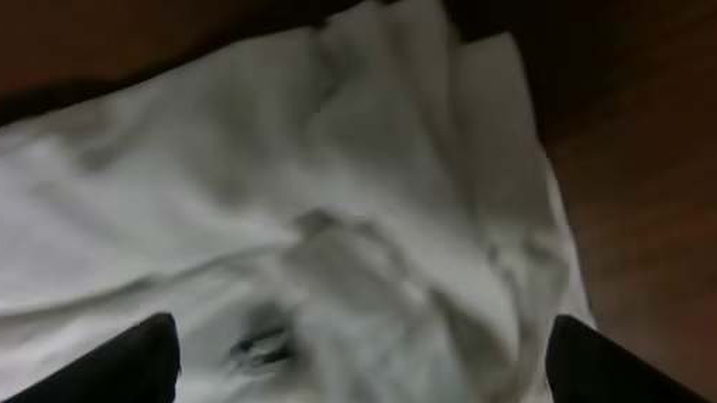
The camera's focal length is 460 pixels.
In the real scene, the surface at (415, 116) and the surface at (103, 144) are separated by four inches, point to point.
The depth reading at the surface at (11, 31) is five inches.
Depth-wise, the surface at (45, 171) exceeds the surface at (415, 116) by one inch.
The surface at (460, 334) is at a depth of six inches.
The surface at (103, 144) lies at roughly five inches from the camera.
